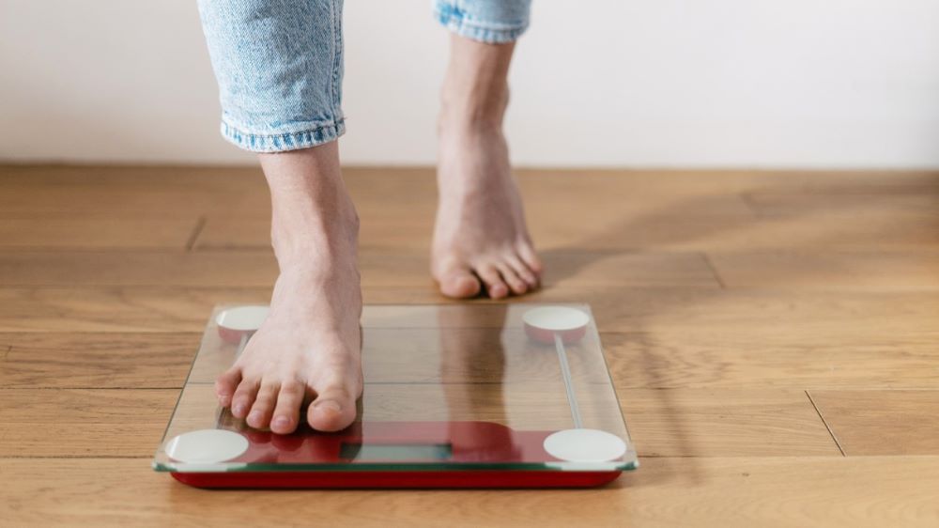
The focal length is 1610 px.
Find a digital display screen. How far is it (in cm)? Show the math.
Location: (395, 452)
Opposite edges: (339, 452), (452, 451)
Apparent span = √((452 - 339)² + (452 - 451)²) = 113 px
Real span ≈ 7.2 cm
Depth = focal length × real span / apparent span = 1610 × 7.2 / 113 = 102.6 cm
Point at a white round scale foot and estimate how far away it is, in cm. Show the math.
Location: (207, 446)
Opposite edges: (163, 449), (247, 443)
Apparent span = √((247 - 163)² + (449 - 443)²) = 84 px
Real span ≈ 5.3 cm
Depth = focal length × real span / apparent span = 1610 × 5.3 / 84 = 101.6 cm
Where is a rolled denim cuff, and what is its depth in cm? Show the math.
Location: (283, 138)
Opposite edges: (225, 139), (345, 132)
Apparent span = √((345 - 225)² + (139 - 132)²) = 120 px
Real span ≈ 8.1 cm
Depth = focal length × real span / apparent span = 1610 × 8.1 / 120 = 108.7 cm
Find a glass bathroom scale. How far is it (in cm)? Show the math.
Location: (423, 405)
Opposite edges: (168, 427), (615, 394)
Apparent span = √((615 - 168)² + (427 - 394)²) = 448 px
Real span ≈ 30.2 cm
Depth = focal length × real span / apparent span = 1610 × 30.2 / 448 = 108.5 cm
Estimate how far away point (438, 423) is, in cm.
107.5
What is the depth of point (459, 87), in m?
1.37
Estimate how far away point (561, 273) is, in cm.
141.1
